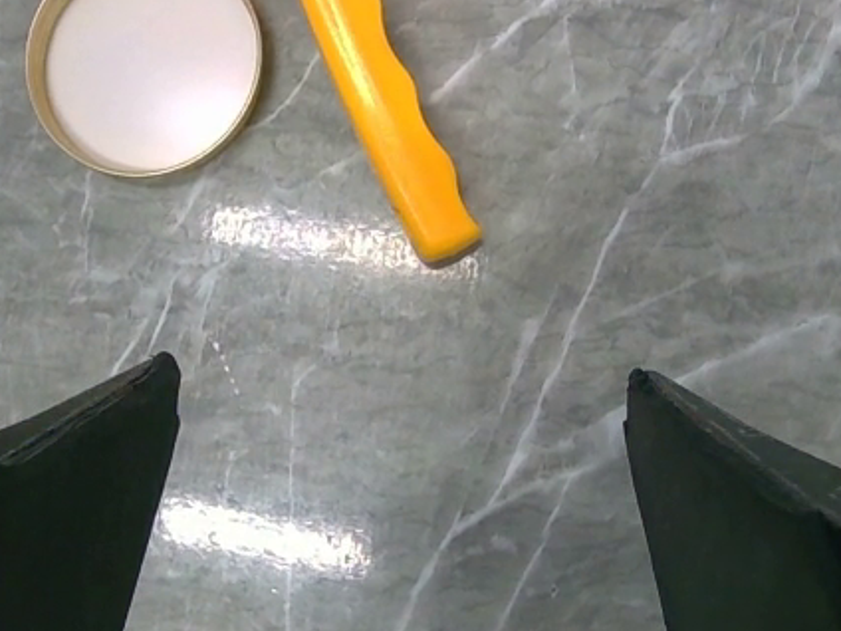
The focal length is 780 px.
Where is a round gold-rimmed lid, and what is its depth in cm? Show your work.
Pixel: (143, 56)
Edges: (26, 59), (262, 59)
Size in pixels = 262 − 26 = 236 px
Physical size ≈ 8.7 cm
Distance from the camera = focal length × physical size / size in pixels = 780 × 8.7 / 236 = 28.8 cm
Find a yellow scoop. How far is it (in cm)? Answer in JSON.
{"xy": [367, 28], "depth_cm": 24.7}
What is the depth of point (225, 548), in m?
0.27
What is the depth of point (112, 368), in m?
0.28
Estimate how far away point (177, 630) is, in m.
0.27
